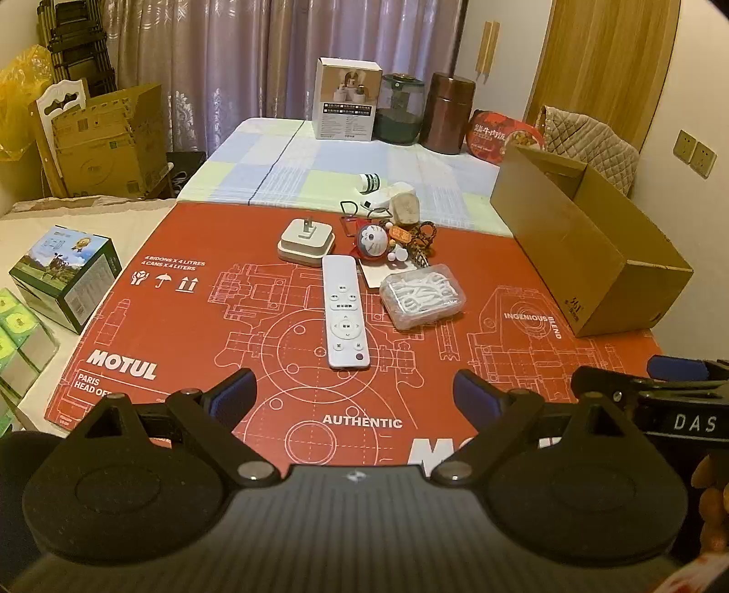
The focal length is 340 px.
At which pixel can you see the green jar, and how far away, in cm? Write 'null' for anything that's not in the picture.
x=401, y=110, 71.8 cm
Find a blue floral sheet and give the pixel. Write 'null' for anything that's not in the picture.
null
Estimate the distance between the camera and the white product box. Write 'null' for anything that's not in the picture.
69.0 cm.
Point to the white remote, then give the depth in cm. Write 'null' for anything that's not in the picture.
x=345, y=315, 35.1 cm
